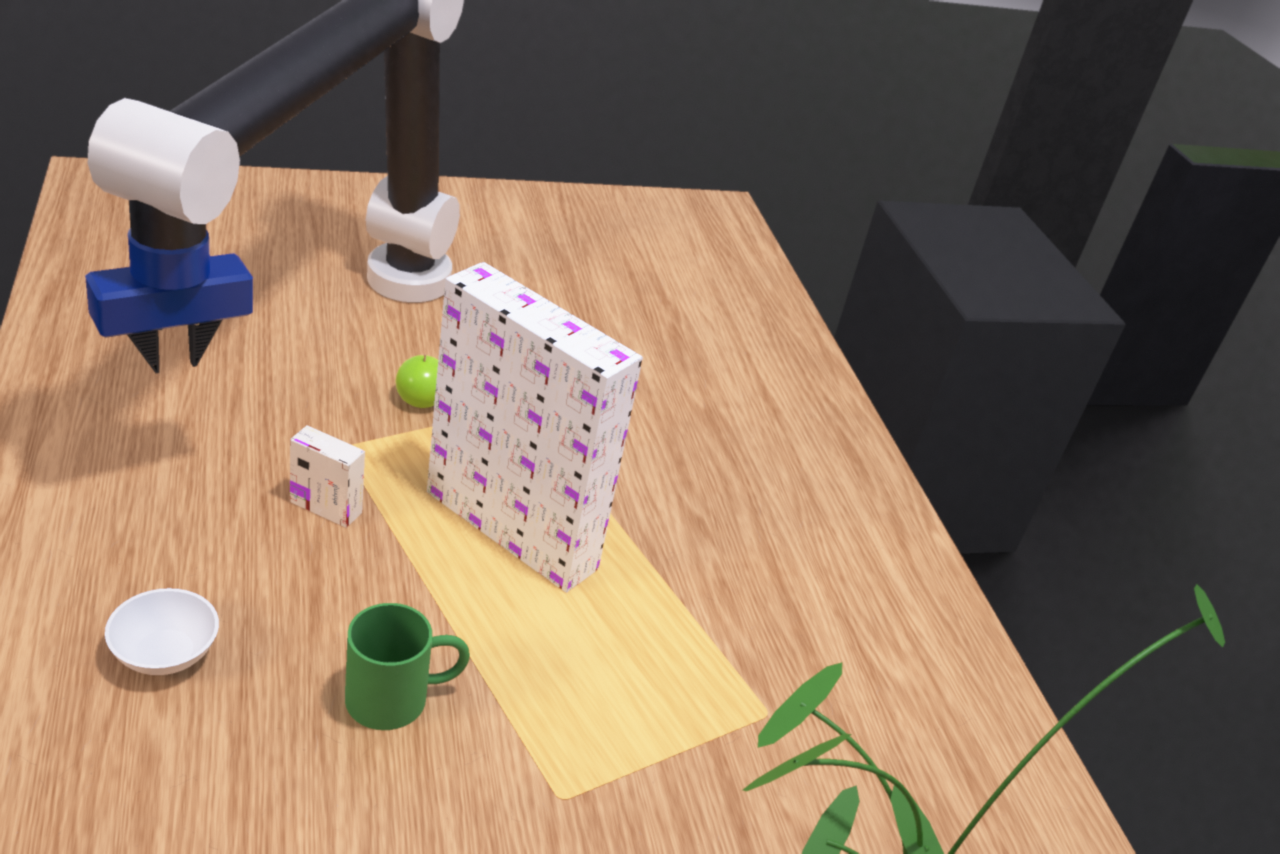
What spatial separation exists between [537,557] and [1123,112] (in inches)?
111.09

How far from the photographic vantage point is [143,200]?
108.2 cm

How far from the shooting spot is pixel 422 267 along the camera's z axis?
165.7cm

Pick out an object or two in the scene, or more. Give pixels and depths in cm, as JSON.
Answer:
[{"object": "box", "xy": [326, 476], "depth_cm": 127.8}]

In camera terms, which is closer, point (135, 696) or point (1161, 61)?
point (135, 696)

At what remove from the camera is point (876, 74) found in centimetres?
504.8

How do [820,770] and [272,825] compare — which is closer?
[272,825]

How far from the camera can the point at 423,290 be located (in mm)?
1651

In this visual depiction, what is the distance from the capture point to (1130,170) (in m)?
4.700

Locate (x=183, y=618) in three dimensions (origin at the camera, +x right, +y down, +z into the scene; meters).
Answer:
(-0.425, 0.178, 1.161)

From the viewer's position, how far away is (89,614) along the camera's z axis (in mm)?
1161

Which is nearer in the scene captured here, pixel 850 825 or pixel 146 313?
pixel 850 825

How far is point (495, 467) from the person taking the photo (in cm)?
127.5

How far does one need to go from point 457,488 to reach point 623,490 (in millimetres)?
203

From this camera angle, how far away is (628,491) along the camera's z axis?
1433 millimetres

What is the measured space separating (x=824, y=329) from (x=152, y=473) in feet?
3.048

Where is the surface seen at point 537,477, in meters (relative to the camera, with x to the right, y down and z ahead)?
(-0.102, 0.050, 1.239)

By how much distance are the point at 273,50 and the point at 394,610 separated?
1.816 ft
